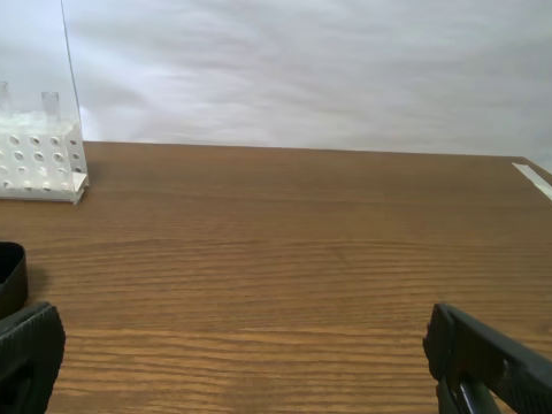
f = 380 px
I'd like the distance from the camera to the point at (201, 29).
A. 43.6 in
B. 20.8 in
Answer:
B
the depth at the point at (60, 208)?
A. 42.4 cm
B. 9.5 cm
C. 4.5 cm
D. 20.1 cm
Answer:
A
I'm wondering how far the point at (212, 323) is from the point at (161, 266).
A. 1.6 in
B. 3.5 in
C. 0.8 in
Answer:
B
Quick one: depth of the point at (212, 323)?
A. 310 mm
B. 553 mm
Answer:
A
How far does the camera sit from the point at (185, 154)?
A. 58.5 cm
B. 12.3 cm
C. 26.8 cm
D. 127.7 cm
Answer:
A
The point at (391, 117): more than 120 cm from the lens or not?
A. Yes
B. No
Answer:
B
